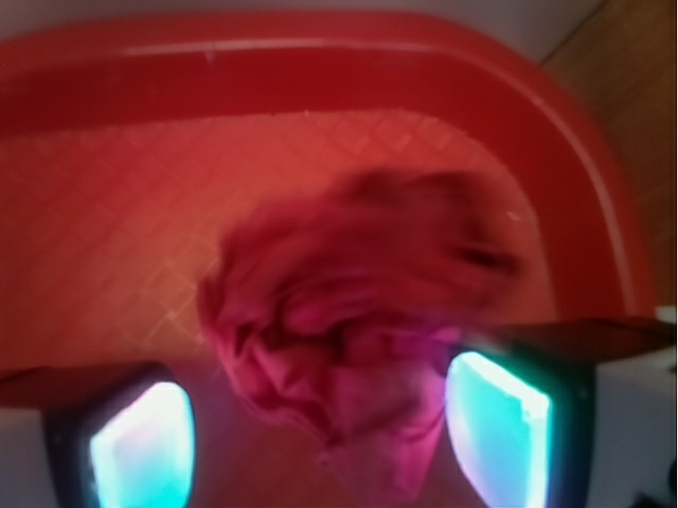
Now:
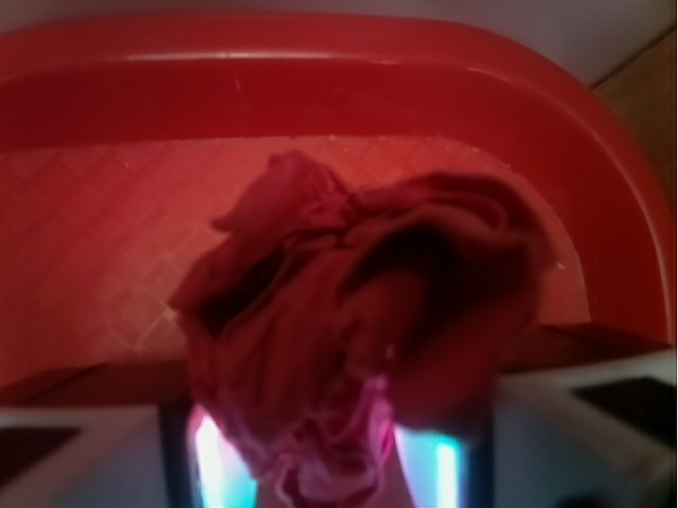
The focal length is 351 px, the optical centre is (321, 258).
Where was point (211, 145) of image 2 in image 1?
[203, 124]
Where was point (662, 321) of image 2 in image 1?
[610, 260]
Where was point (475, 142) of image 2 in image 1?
[433, 113]
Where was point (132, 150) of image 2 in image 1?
[136, 131]
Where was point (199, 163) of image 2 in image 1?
[193, 139]
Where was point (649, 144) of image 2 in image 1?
[595, 105]
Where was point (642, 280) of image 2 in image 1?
[589, 225]
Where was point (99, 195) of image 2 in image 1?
[109, 169]
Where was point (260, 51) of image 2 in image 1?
[239, 41]
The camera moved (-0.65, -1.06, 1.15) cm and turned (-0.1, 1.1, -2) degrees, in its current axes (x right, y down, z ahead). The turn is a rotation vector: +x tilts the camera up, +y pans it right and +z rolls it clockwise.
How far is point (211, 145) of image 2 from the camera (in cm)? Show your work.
In image 1: (203, 124)
Lens distortion: small
Corrected for the turn = (203, 124) rotated by (0.1, -1.1, 2) degrees = (200, 118)
Parallax in y = 118 - 145 = -27 px
Pixels from centre = 118 - 258 = -140 px
Depth = (focal length * move down - pixels from centre * move ahead) / parallax = (351 * (-1.06) - (-140) * 1.15) / (-27) = (-372.06 - (-161)) / (-27) = -211.06 / (-27) = 7.8 cm
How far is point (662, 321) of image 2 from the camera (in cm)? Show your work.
In image 1: (610, 260)
Lens distortion: too large to triangulate
Estimated depth: about 6.7 cm
